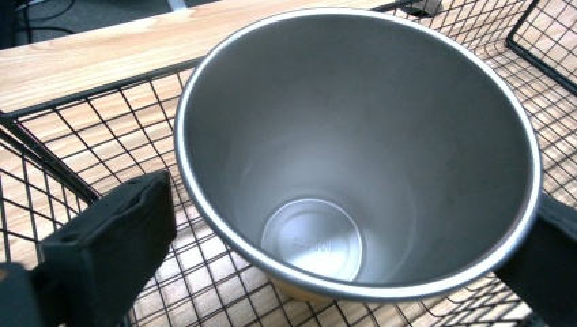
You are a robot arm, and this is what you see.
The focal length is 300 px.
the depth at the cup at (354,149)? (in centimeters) It's 13.3 cm away.
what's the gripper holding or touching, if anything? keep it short a metal cup, between the fingers
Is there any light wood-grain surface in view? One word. Yes
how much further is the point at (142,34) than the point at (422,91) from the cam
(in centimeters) My estimate is 16.0 cm.
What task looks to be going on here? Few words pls moving a metal cup into or out of a wire basket
